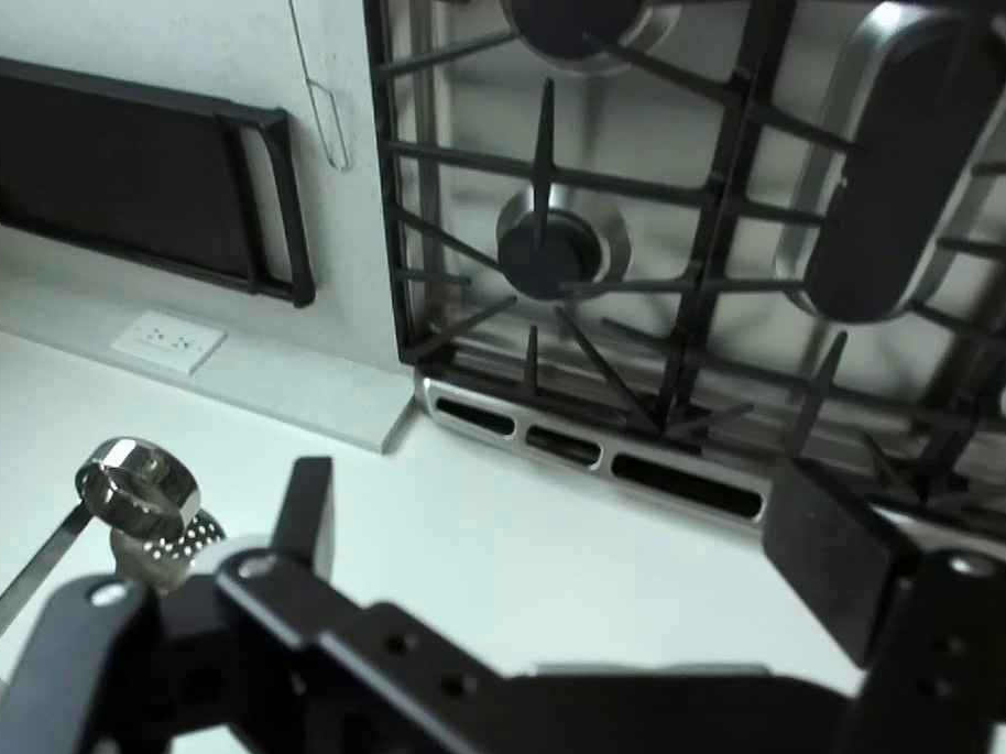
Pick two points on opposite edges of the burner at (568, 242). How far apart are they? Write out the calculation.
Actual size ~ 10.8 cm
Edge pixels: (499, 246), (629, 240)
Size in the image = sqrt((629 - 499)**2 + (246 - 240)**2) = 130 px
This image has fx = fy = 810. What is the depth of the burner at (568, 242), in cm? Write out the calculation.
Depth = focal length * actual size / size in the image = 810 * 10.8 / 130 = 67.3 cm
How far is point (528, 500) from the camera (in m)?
0.81
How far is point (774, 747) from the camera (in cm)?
8.5
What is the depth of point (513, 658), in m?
0.71
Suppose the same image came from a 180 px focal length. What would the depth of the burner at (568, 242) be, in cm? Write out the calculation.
Depth = focal length * actual size / size in the image = 180 * 10.8 / 130 = 15.0 cm
